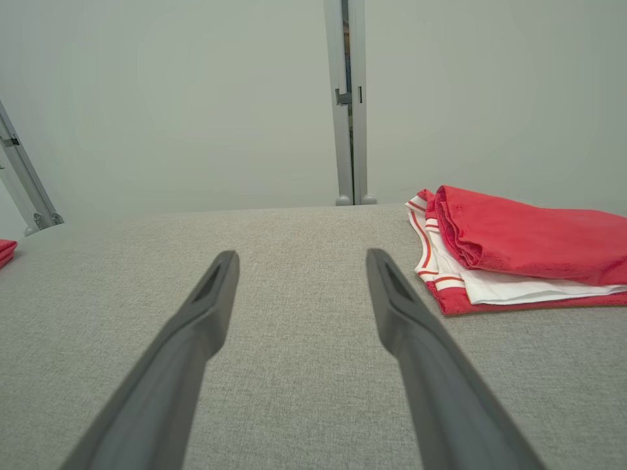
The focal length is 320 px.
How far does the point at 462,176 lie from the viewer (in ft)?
2.664

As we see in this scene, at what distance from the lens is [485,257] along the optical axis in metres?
0.280

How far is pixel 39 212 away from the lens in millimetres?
988

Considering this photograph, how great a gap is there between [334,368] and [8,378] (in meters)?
0.296

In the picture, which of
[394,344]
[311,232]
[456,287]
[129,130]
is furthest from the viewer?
[129,130]

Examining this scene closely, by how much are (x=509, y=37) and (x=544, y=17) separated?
67mm

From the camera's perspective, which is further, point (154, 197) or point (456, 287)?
point (154, 197)

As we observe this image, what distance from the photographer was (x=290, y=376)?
243 mm

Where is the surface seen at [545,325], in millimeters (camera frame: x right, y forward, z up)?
(184, 265, -72)

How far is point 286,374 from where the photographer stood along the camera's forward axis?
0.245 meters

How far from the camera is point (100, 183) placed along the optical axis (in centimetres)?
96.0

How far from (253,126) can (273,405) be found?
726 mm

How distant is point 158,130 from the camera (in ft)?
2.801

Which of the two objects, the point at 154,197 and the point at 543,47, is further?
the point at 154,197

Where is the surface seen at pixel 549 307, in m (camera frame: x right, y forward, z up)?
(0.198, 0.280, -0.061)

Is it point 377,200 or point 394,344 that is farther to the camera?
point 377,200

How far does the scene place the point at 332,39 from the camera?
2.306ft

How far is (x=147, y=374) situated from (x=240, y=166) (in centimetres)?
85.8

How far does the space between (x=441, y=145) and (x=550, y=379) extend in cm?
65.1

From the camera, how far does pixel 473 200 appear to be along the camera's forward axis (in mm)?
373

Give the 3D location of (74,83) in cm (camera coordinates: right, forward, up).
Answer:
(-64.9, 81.4, 41.4)

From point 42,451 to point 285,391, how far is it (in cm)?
18.4

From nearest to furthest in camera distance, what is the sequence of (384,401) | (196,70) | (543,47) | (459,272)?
(384,401)
(459,272)
(543,47)
(196,70)
